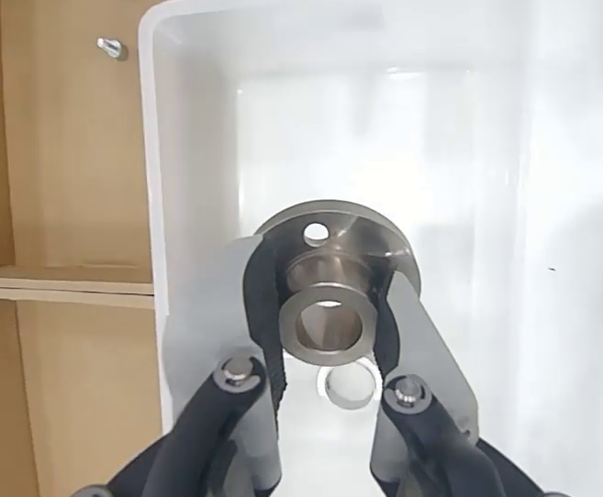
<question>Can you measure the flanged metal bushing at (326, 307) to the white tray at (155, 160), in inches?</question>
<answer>They're about 6.4 inches apart.</answer>
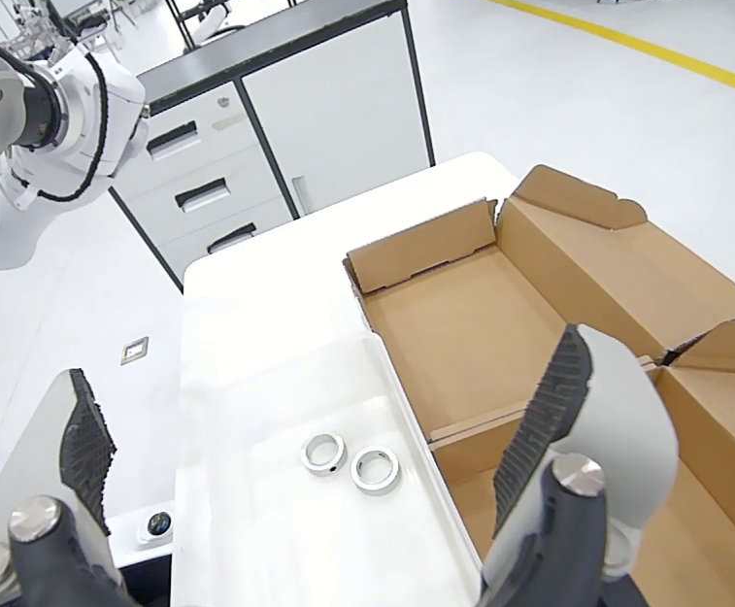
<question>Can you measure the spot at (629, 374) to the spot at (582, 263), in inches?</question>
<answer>They're about 18.9 inches apart.</answer>
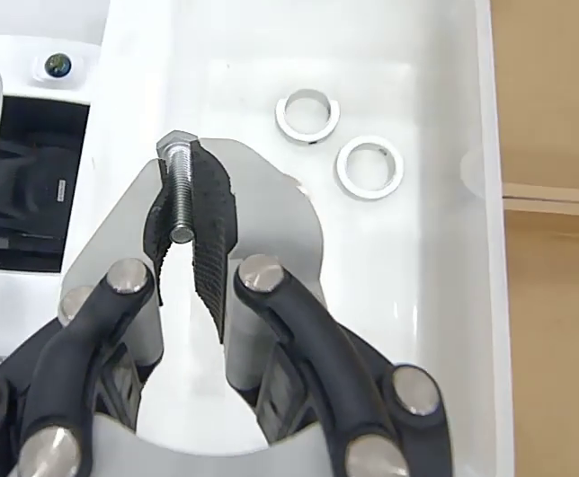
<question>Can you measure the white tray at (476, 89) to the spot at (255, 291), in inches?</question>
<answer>They're about 8.9 inches apart.</answer>
